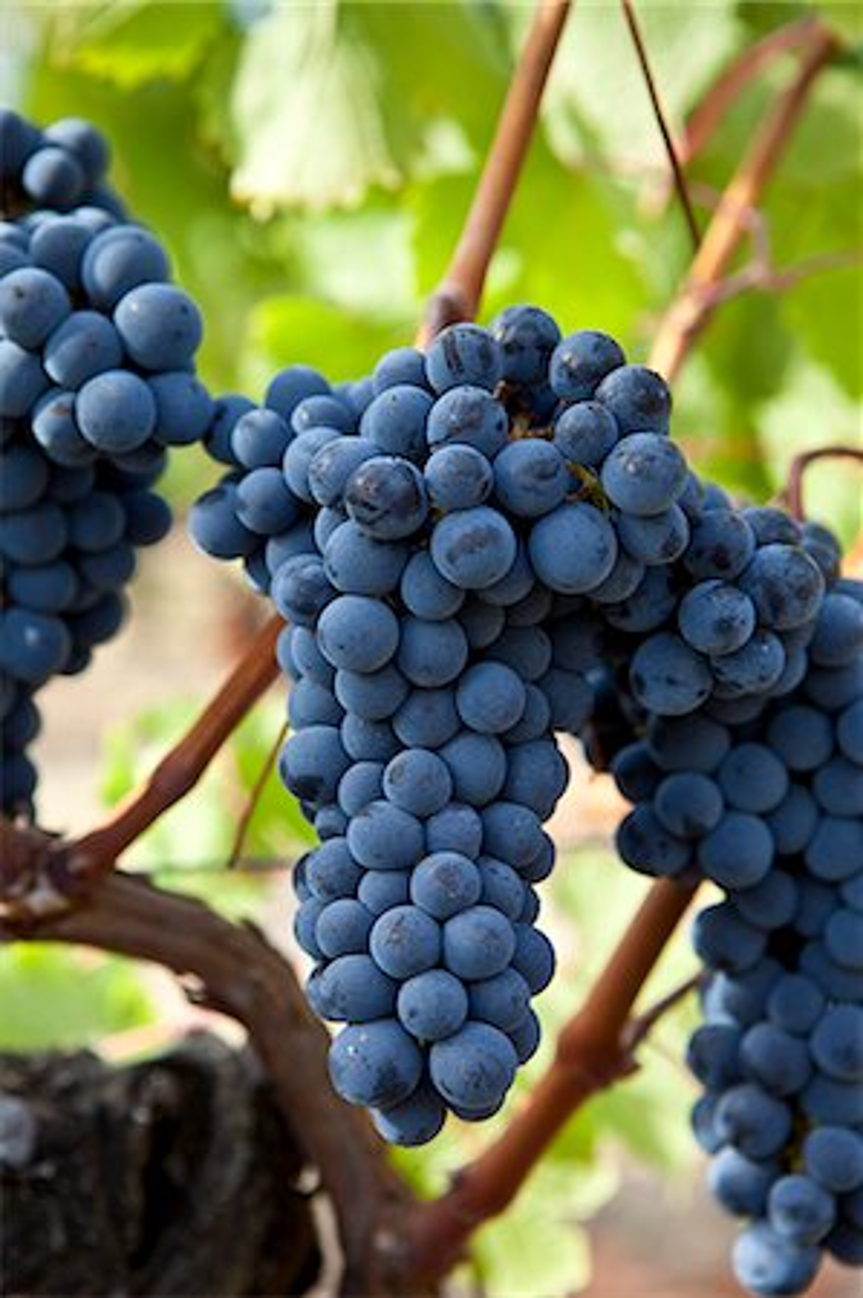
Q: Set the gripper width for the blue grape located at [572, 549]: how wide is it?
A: Maybe 13 mm.
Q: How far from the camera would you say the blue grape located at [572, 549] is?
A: The depth is 447 mm.
